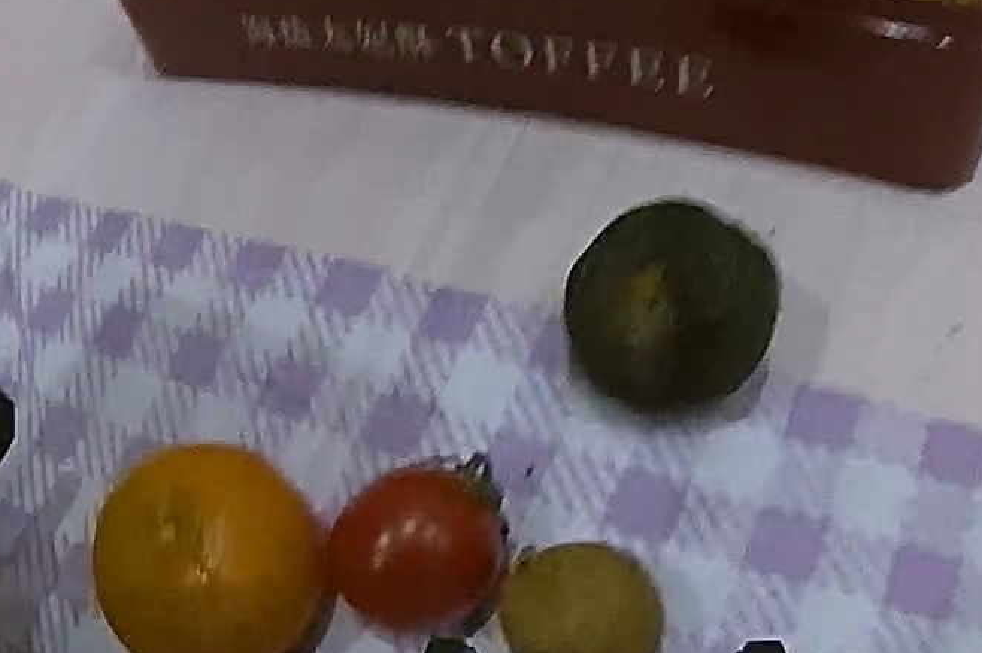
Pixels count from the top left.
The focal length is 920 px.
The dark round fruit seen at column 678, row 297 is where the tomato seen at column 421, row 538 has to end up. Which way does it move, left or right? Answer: right
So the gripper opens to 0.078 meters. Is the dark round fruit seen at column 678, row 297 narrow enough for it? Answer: yes
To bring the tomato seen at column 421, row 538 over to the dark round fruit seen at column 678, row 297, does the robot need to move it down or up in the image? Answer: up
